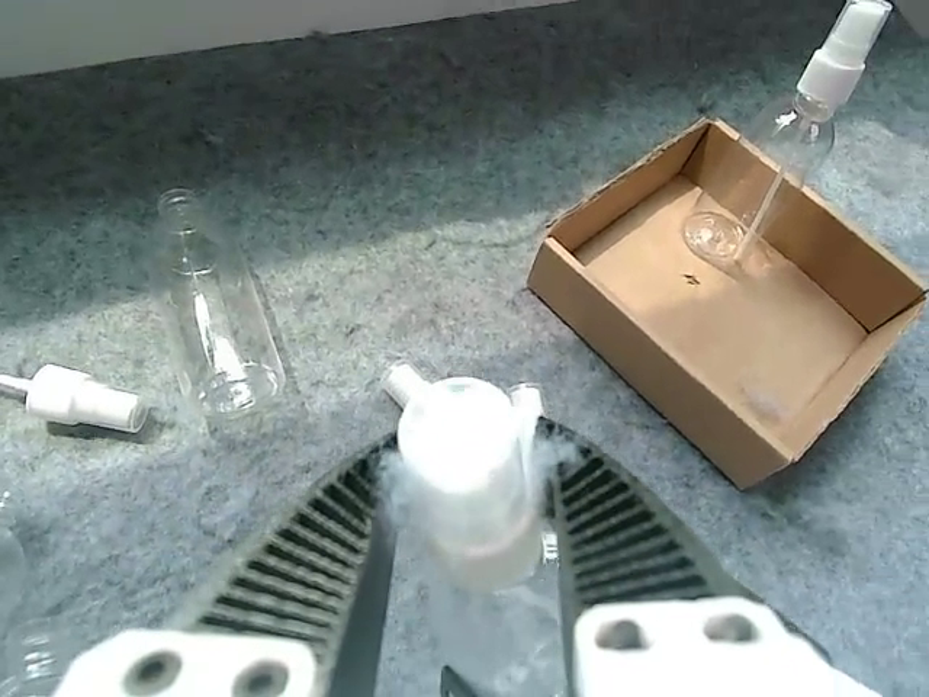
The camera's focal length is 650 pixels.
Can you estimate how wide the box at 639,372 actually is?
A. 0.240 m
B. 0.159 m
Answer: B
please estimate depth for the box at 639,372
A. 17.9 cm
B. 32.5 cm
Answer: B
